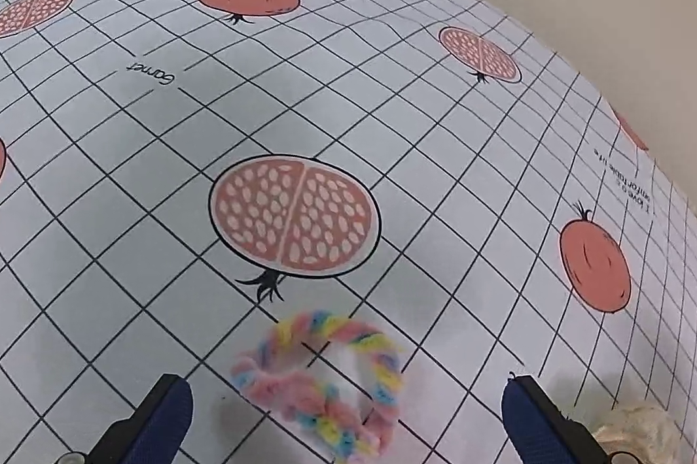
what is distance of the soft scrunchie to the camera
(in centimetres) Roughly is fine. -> 14 centimeters
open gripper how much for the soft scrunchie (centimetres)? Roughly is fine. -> 6 centimeters
